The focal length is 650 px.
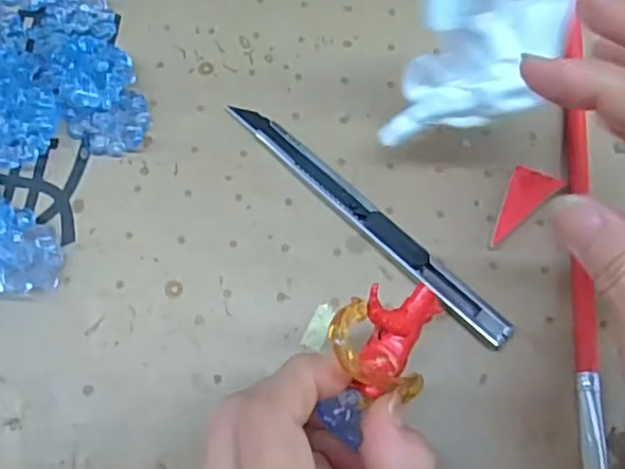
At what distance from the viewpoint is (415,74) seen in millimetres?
247

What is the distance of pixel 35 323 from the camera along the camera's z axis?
9.08 inches

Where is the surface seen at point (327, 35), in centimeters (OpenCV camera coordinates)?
(0.7, -8.9, 29.1)

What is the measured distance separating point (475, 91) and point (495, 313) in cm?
8.1

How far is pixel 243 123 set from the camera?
0.878 feet

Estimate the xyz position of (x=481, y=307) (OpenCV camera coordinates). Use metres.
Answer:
(0.062, 0.027, 0.244)

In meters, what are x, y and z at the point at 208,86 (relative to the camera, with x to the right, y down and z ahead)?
(-0.044, -0.063, 0.275)

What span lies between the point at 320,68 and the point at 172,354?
0.138 meters

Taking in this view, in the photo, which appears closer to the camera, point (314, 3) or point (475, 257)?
point (475, 257)

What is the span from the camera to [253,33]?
0.947ft

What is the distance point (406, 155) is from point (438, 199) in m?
0.023

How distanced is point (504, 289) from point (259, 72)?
0.135m

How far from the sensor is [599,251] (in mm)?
188

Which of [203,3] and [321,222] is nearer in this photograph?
[321,222]

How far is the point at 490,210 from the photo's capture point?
264 mm

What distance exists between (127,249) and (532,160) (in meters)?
0.169

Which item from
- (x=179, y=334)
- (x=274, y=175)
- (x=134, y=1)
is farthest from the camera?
(x=134, y=1)

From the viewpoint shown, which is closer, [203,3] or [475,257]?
[475,257]

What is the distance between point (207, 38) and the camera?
28.5 centimetres

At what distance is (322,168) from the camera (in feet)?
0.853

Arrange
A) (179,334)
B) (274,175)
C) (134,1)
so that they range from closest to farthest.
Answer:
(179,334) < (274,175) < (134,1)

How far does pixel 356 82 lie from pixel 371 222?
0.069 m

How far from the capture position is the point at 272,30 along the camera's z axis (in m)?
0.290
